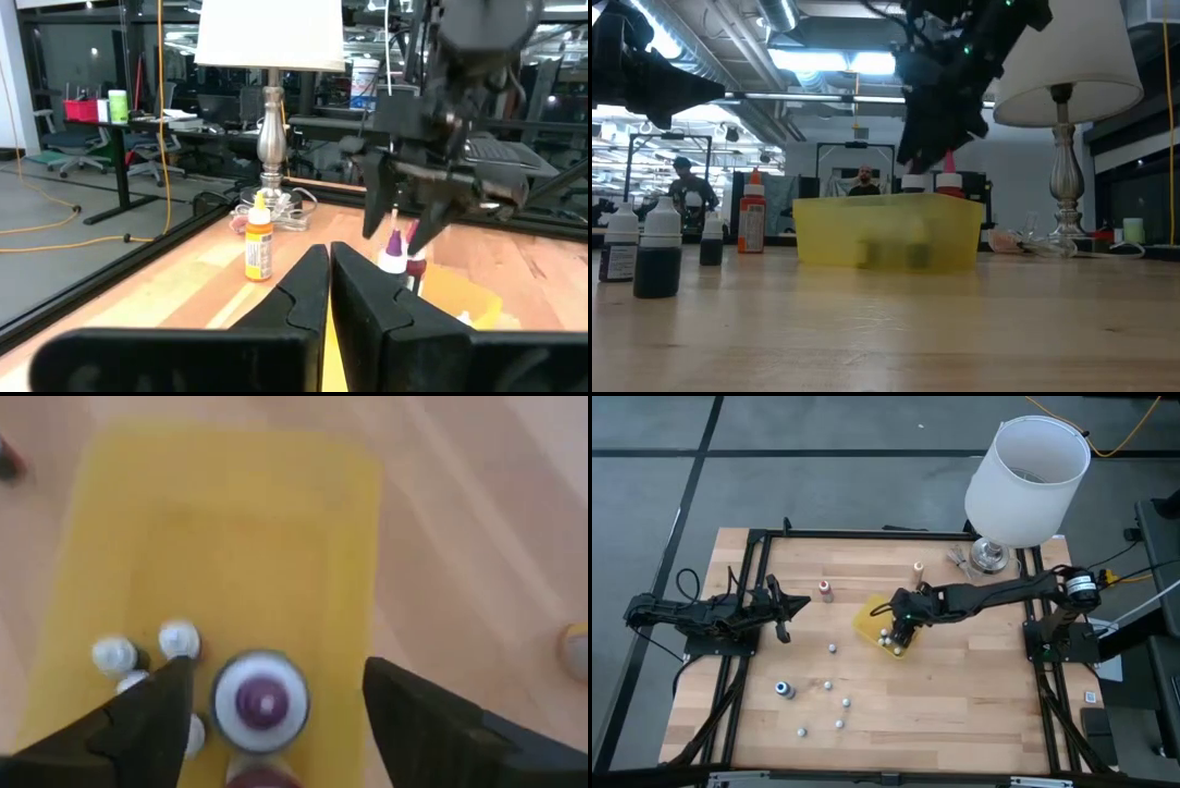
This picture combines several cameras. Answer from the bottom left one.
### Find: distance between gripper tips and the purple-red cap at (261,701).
11 mm

